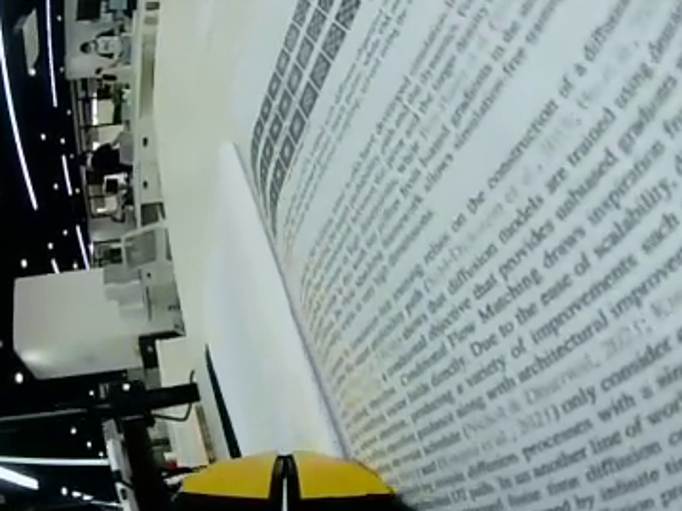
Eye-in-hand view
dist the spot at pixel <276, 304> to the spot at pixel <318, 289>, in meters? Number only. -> 0.040
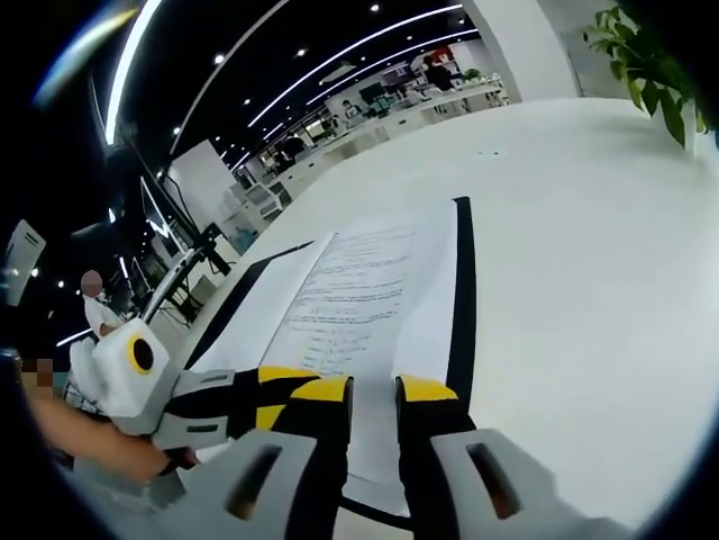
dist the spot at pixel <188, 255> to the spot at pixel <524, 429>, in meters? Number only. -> 0.650
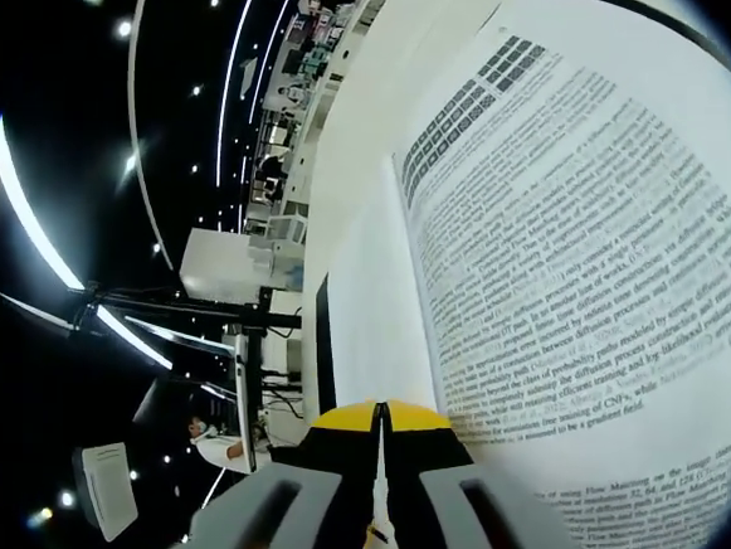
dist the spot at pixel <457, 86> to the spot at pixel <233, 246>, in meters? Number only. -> 4.738
